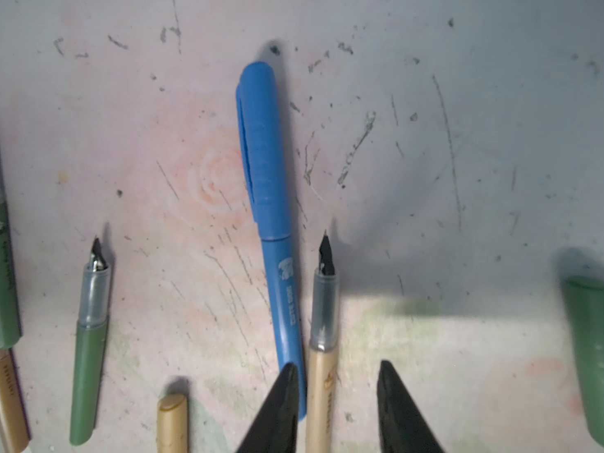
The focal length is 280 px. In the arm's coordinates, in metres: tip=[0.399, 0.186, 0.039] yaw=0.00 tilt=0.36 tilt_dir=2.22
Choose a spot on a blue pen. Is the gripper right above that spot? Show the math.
Blue pen: at (257, 96)
Spot straight below the gripper: (345, 330)
Error right in the picture ≈ -0.030 m
Error up in the picture ≈ 0.088 m
Picture right, in the arm's axes = (cos(yaw), sin(yaw)) = (cos(0.00), sin(0.00)) = (1.000, 0.000)
Picture up, in the arm's axes = (-sin(yaw), cos(yaw)) = (0.000, 1.000)
Move = error right * picture right + error up * picture up = -0.030 * (1.000, 0.000) + 0.088 * (0.000, 1.000) = (-0.030, 0.088) m
Goal = tip + move = (0.399, 0.186) + (-0.030, 0.088) = (0.369, 0.274) m
Length of the move = sqrt((-0.030)^2 + 0.088^2) = 0.093 m
Lined up (within 0.02 m)? 0.093 >= 0.02, so no
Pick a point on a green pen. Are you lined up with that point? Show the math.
Green pen: at (93, 313)
Spot straight below the gripper: (345, 330)
Error right in the picture ≈ -0.124 m
Error up in the picture ≈ -0.002 m
Picture right, in the arm's axes = (cos(yaw), sin(yaw)) = (cos(0.00), sin(0.00)) = (1.000, 0.000)
Picture up, in the arm's axes = (-sin(yaw), cos(yaw)) = (0.000, 1.000)
Move = error right * picture right + error up * picture up = -0.124 * (1.000, 0.000) + (-0.002) * (0.000, 1.000) = (-0.124, -0.002) m
Goal = tip + move = (0.399, 0.186) + (-0.124, -0.002) = (0.275, 0.184) m
Length of the move = sqrt((-0.124)^2 + (-0.002)^2) = 0.124 m
Lined up (within 0.02 m)? 0.124 >= 0.02, so no
